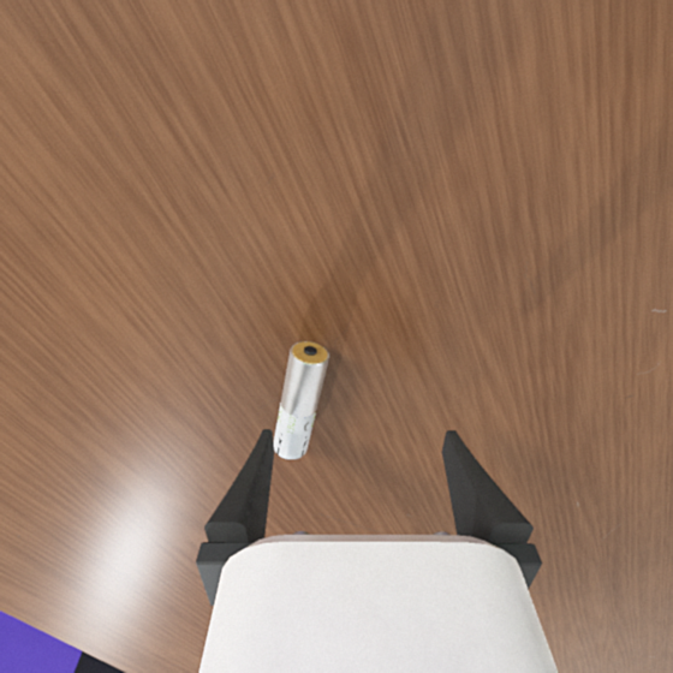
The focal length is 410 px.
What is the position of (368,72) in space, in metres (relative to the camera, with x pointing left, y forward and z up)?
(-0.008, 0.108, 0.069)

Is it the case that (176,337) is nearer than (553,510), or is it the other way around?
(176,337)

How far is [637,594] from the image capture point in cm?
28.4

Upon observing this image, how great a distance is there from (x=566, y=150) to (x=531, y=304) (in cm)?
5.2

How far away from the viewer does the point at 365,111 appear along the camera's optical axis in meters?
0.113

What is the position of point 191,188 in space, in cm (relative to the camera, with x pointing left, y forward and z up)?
(4.3, 12.1, 4.4)

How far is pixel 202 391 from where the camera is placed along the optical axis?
0.164 meters

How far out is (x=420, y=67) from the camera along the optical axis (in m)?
0.108

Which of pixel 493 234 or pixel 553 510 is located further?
pixel 553 510

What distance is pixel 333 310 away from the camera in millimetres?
147

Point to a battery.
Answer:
(299, 398)

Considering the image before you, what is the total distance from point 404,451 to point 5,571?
0.233 m

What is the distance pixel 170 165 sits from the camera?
0.386 ft

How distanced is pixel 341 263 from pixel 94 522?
186mm

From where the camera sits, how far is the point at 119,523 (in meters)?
0.210

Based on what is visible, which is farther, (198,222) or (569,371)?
(569,371)

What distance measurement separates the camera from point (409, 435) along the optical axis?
0.606ft

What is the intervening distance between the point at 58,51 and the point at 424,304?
12.6 cm
